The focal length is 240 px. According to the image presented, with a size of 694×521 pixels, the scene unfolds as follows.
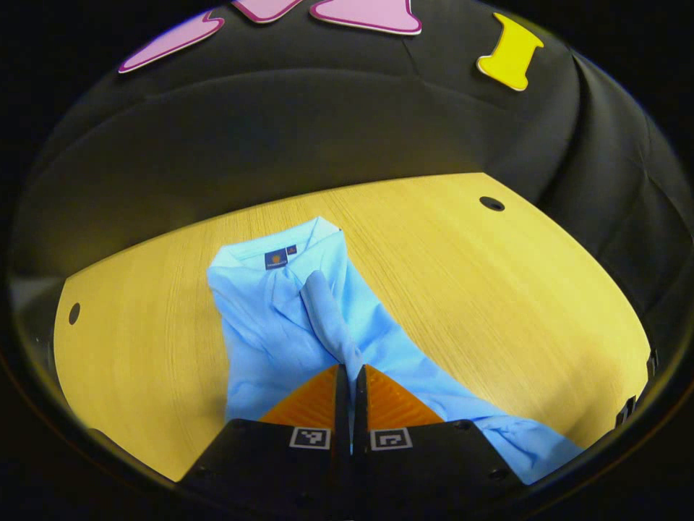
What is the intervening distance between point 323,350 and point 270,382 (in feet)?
0.179

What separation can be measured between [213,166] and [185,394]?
0.941ft

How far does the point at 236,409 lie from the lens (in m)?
0.130

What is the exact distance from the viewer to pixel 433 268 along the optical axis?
0.251 metres

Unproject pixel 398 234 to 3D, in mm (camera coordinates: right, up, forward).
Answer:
(67, 38, 292)

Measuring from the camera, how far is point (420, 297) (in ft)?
0.728

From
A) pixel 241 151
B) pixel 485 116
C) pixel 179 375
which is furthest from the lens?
pixel 485 116

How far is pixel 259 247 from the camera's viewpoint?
270mm

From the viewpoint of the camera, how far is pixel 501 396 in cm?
13.8

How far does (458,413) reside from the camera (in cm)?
12.7

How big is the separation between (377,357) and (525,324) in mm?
171

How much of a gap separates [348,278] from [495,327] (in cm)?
16.6

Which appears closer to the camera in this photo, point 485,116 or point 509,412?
point 509,412

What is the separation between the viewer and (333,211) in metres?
0.326

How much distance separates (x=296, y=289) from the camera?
218 millimetres

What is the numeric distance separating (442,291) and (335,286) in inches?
4.37

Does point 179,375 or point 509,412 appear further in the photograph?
point 179,375

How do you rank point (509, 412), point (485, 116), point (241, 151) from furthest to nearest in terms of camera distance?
point (485, 116) → point (241, 151) → point (509, 412)

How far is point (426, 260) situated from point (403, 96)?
0.808ft

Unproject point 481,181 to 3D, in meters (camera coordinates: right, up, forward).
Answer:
(0.294, 0.200, 0.424)

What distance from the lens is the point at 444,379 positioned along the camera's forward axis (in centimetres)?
15.4

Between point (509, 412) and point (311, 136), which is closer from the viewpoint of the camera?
point (509, 412)

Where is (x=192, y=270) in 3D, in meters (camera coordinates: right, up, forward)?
(-0.198, -0.013, 0.250)
